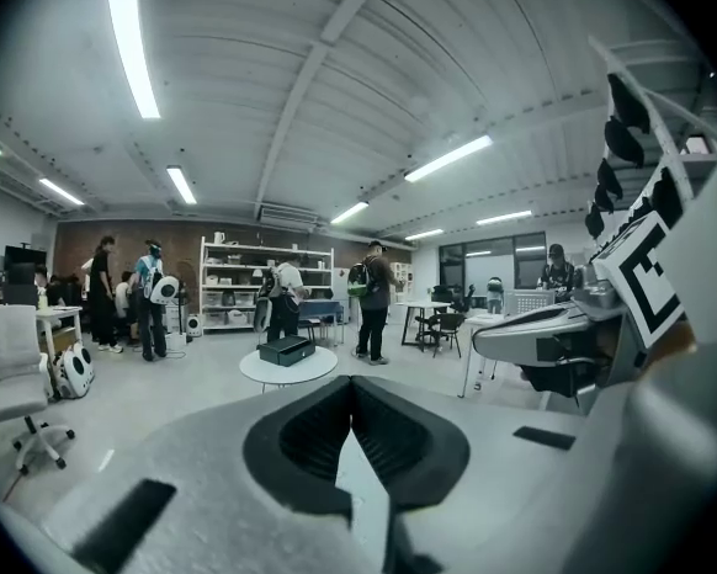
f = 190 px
Prompt: distance from camera to the surface at (349,226) in feet? Format: JSON
Response: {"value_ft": 17.7}

Prompt: Camera-wise, the surface at (207,366) or the surface at (223,181), which is closer? Format: JSON
Response: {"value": "surface at (207,366)"}

Prompt: What's the camera depth reading for the surface at (371,286) in feet? Format: JSON
Response: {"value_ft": 7.8}

Prompt: How far is the surface at (189,218) from where the picture was taken in feet? Format: JSON
Response: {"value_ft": 10.4}

Prompt: How far is the surface at (364,139) from me, looking through this camera in feet? Format: JSON
Response: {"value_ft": 6.5}

Prompt: What distance separates the surface at (274,329) from the camera in feet? Format: JSON
Response: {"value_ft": 7.9}

Prompt: Tell me how far it is between the surface at (207,366) and the surface at (349,226). (in feet) Format: JSON
Response: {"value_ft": 15.8}

